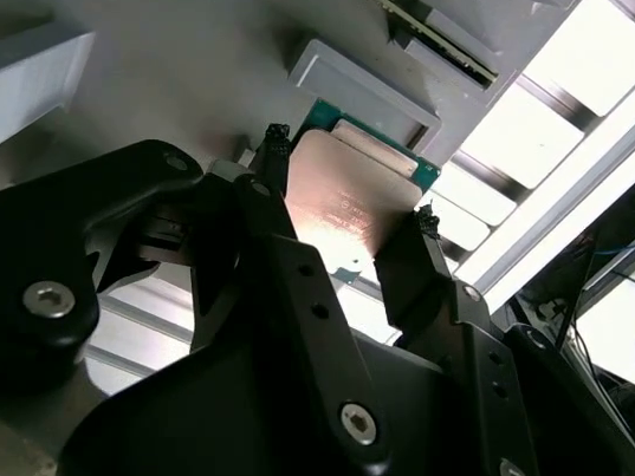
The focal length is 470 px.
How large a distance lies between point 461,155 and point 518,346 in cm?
11.3

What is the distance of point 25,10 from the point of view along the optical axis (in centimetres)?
16.1

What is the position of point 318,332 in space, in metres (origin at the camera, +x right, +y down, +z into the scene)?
(0.000, 0.015, 0.074)

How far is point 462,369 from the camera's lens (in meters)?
0.089

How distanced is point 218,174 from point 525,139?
5.54 inches

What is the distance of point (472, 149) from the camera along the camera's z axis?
0.200 metres

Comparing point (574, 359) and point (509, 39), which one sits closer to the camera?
point (509, 39)

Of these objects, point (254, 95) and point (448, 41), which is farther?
point (254, 95)

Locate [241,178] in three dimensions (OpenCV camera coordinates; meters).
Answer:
(-0.018, -0.014, 0.110)

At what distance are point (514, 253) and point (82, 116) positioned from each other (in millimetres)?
204

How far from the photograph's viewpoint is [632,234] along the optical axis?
108.8 centimetres

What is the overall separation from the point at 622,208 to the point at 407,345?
1.283 m

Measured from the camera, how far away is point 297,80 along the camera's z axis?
0.539 ft

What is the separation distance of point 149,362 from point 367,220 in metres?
0.181

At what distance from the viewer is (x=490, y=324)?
0.113m

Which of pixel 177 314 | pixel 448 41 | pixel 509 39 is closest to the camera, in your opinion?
pixel 448 41

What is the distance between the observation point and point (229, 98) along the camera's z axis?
0.179 m

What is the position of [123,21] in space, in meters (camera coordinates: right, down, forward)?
(-0.069, -0.077, 0.164)

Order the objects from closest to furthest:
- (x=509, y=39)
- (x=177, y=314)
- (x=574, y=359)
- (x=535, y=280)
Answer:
(x=509, y=39)
(x=177, y=314)
(x=574, y=359)
(x=535, y=280)

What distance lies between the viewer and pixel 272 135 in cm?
13.8

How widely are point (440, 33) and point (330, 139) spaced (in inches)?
2.03

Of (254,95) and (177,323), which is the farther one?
(177,323)

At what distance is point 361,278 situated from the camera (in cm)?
23.9
